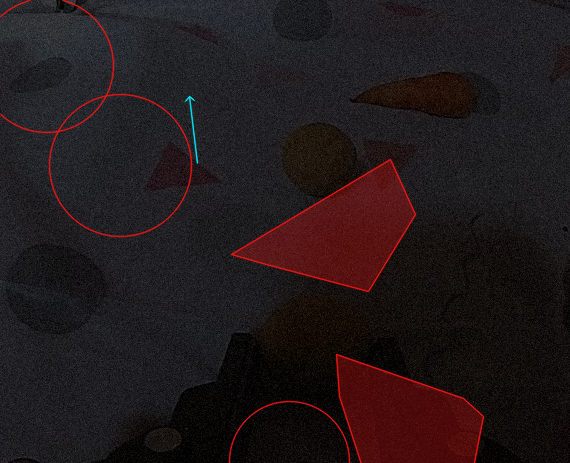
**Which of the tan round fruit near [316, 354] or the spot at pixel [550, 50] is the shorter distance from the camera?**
The tan round fruit near [316, 354] is closer to the camera.

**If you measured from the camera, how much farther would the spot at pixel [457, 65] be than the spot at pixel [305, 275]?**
Depth difference is 9.7 centimeters.

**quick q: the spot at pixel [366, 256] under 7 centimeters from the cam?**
no

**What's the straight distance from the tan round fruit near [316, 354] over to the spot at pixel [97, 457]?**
approx 5.8 centimeters

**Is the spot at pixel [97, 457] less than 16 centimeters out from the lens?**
yes

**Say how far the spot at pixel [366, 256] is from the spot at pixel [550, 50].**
That's roughly 19.2 centimeters.

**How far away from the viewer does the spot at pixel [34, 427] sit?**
9.9 centimeters.

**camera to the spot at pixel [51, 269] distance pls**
Close to 13.0 centimeters.

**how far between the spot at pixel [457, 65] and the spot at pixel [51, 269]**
~22.3 centimeters

